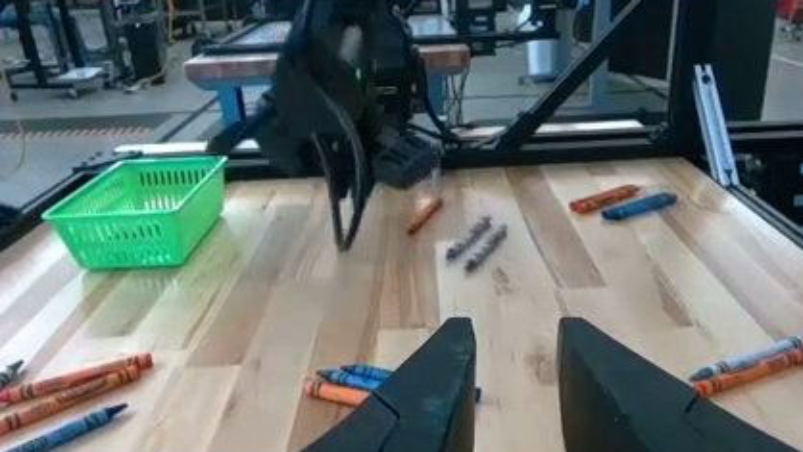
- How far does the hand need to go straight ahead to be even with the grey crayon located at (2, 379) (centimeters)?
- 24.2 centimeters
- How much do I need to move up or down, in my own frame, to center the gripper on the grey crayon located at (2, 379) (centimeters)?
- 16.2 centimeters down
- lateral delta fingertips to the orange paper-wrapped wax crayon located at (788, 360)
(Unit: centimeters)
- 19.2 centimeters to the right
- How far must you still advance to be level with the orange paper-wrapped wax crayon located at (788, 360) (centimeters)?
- 24.4 centimeters
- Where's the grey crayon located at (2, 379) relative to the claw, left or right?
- left
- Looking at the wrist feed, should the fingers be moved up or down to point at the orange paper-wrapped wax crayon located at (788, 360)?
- down
